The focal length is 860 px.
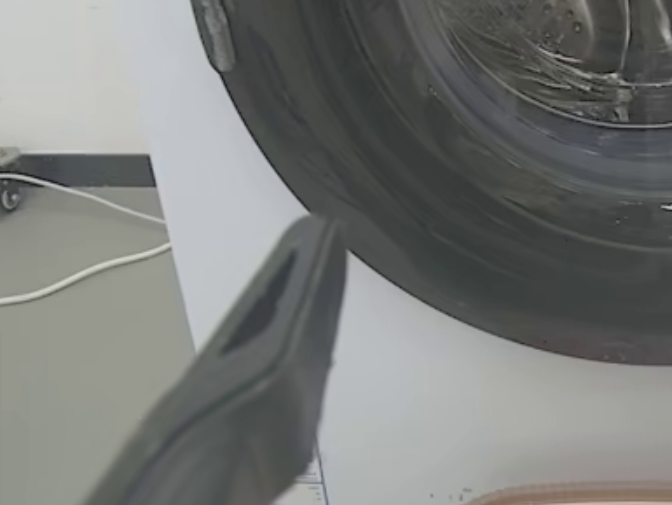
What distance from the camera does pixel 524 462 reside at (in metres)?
0.631

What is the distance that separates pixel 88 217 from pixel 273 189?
774 millimetres

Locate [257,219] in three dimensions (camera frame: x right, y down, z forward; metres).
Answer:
(-0.047, -0.021, 0.558)

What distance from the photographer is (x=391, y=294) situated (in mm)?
568

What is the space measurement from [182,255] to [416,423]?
0.202 metres

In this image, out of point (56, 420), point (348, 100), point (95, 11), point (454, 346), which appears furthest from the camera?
point (95, 11)

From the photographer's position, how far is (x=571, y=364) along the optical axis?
1.866 ft

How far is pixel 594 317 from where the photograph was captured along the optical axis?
19.52 inches

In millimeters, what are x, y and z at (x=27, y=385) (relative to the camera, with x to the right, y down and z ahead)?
(-309, 134, 976)

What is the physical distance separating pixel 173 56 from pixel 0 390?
59.0cm

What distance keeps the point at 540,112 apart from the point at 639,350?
0.158 metres

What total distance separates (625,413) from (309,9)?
0.352m

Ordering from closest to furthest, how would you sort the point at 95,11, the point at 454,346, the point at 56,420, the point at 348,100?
the point at 348,100 → the point at 454,346 → the point at 56,420 → the point at 95,11

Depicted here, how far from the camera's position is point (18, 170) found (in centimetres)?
132.9

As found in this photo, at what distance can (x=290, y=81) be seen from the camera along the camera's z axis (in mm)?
463

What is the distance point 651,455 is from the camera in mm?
602

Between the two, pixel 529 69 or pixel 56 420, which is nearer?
pixel 529 69

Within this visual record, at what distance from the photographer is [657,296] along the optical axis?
18.87 inches

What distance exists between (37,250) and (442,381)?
75.6 cm

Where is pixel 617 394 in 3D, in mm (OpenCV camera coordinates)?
(193, 100, 576)

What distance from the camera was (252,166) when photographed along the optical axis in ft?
1.761

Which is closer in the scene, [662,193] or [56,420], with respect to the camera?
[662,193]

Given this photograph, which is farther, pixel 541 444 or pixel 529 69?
pixel 541 444
